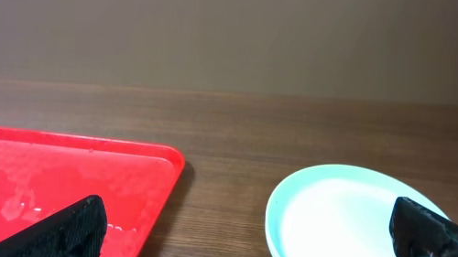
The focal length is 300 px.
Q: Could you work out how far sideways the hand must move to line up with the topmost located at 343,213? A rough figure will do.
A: That's 0.10 meters right.
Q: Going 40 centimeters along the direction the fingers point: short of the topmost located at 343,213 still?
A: Nope.
